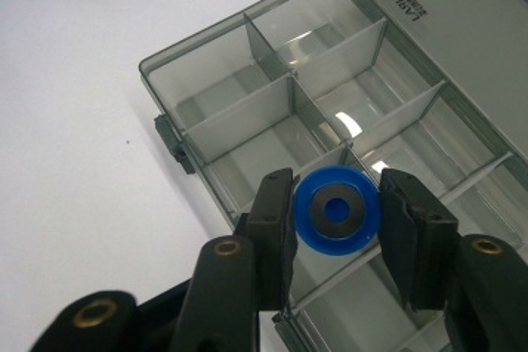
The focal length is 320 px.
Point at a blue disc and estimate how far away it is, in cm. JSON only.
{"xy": [333, 176], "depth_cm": 9.0}
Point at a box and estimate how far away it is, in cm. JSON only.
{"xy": [453, 89], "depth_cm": 16.4}
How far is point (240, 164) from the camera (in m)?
0.193
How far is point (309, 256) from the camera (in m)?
0.177
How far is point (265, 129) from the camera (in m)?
0.200
